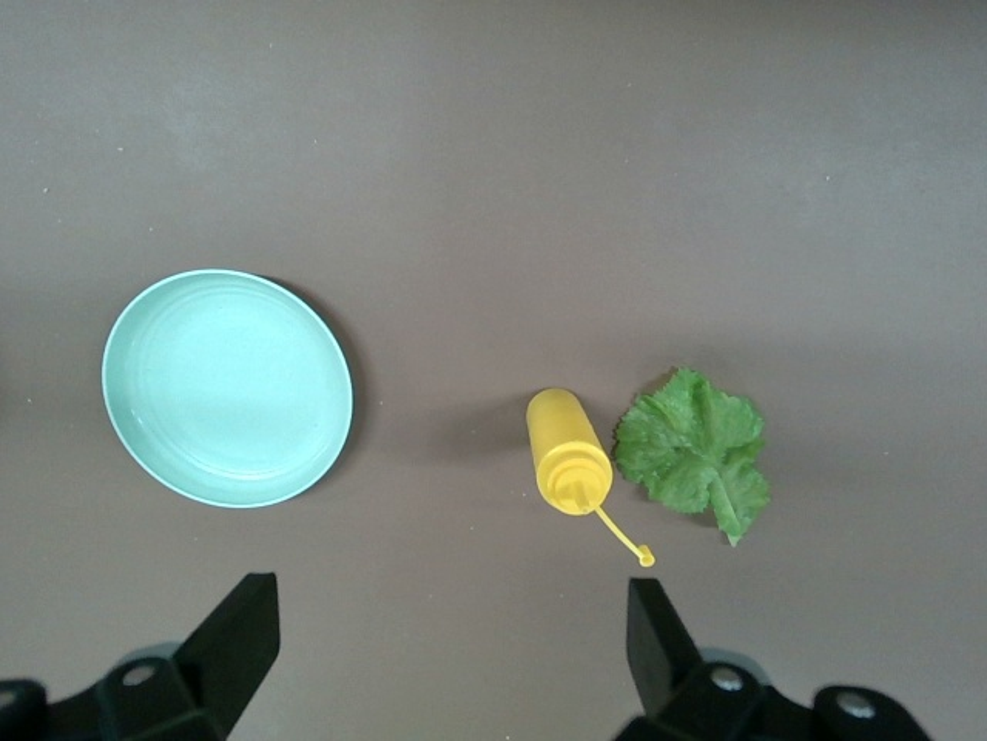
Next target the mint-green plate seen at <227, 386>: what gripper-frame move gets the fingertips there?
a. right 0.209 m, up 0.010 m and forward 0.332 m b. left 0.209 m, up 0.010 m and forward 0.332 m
b. left 0.209 m, up 0.010 m and forward 0.332 m

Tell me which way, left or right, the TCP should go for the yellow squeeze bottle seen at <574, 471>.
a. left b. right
b. right

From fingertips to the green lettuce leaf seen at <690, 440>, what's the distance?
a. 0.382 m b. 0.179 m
a. 0.382 m

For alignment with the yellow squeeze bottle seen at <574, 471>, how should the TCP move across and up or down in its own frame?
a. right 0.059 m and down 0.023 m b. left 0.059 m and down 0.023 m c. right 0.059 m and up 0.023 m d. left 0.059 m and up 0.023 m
a. right 0.059 m and down 0.023 m

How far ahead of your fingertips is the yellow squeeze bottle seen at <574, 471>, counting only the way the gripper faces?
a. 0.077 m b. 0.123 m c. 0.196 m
c. 0.196 m

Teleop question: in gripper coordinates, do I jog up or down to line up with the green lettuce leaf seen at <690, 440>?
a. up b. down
b. down

